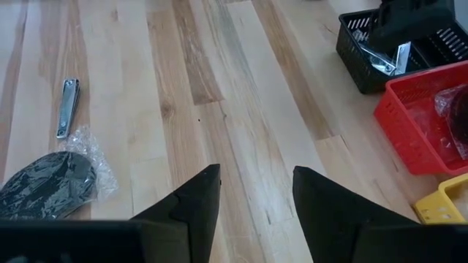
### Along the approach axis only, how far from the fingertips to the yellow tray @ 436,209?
~9.6 cm

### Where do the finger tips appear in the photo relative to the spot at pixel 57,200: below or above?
Above

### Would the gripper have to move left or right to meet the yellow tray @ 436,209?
Right

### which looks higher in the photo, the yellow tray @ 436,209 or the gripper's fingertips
The gripper's fingertips

